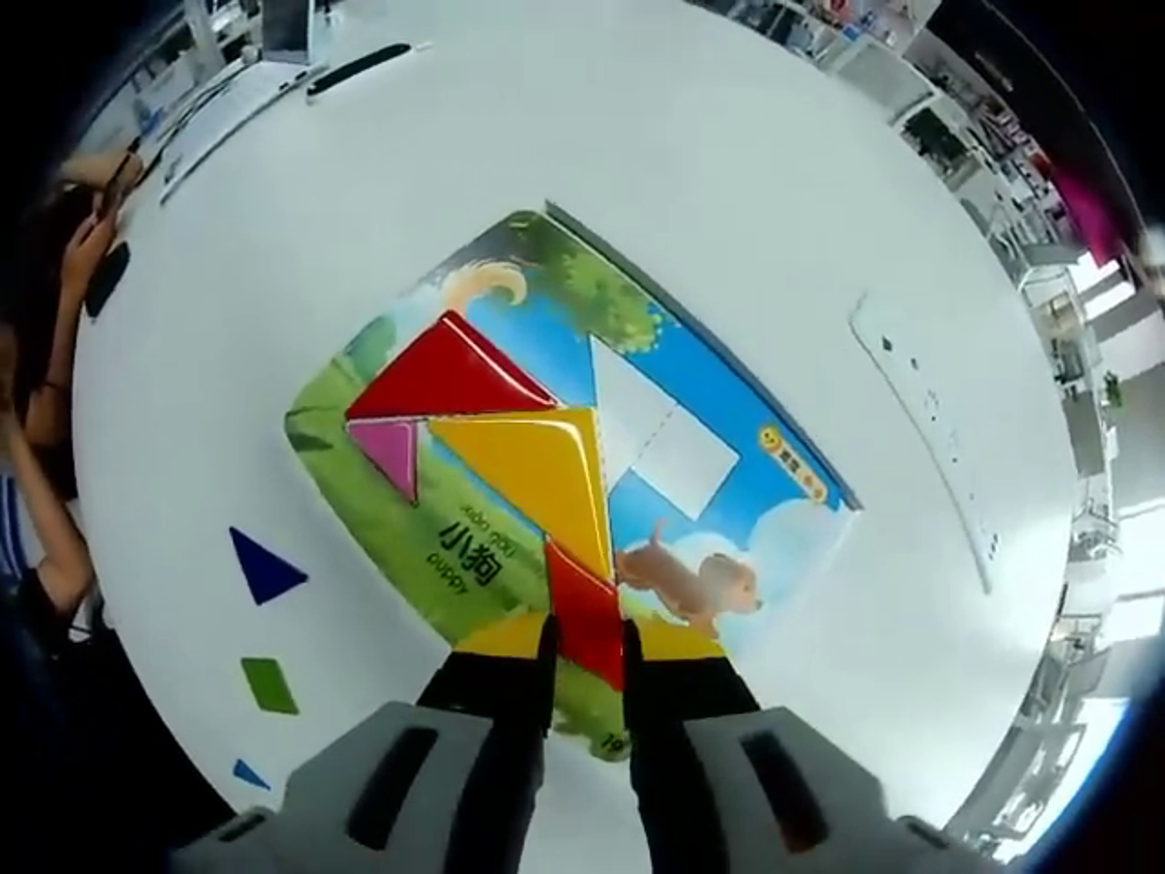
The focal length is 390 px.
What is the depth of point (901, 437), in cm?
18.4
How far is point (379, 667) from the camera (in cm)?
12.7
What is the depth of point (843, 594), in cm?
16.0
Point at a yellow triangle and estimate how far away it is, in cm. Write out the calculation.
Pixel: (536, 459)
Edges: (514, 504), (592, 412)
Size in the image = √((592 - 514)² + (504 - 412)²) = 121 px
Physical size ≈ 4.1 cm
Distance from the camera = focal length · physical size / size in the image = 390 · 4.1 / 121 = 13.2 cm
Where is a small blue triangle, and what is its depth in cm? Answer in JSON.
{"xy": [273, 578], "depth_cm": 12.5}
